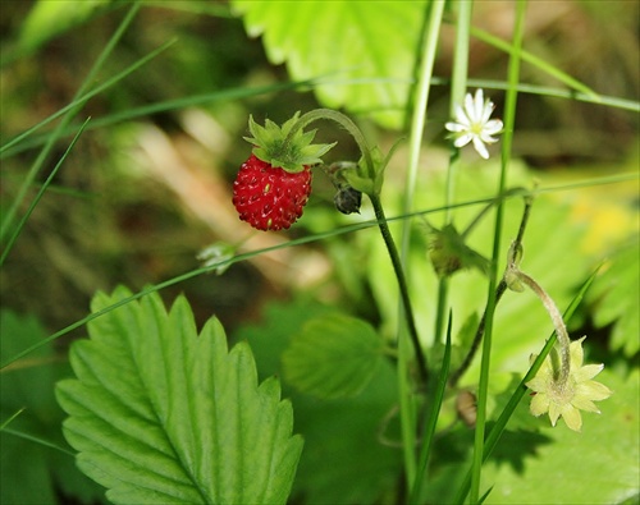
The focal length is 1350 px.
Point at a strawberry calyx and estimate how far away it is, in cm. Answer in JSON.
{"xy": [286, 145], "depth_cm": 19.8}
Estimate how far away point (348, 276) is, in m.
0.338
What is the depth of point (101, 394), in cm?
21.2
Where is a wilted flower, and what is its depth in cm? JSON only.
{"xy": [567, 389], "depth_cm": 19.4}
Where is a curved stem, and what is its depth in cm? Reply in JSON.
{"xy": [379, 216], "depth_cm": 19.9}
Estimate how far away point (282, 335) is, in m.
0.299
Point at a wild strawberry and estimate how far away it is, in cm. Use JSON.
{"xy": [275, 175], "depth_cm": 19.9}
